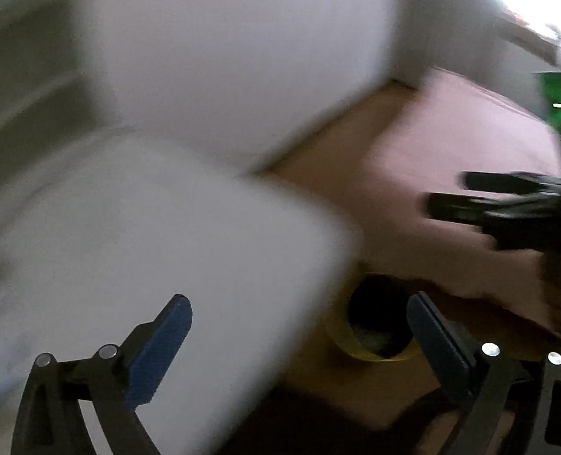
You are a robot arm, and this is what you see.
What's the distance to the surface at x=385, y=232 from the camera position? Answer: Approx. 69.0 centimeters
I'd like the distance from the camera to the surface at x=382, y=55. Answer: Approx. 170.4 centimeters
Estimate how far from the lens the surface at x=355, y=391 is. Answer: Approx. 67.9 centimeters
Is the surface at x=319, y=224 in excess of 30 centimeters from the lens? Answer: No
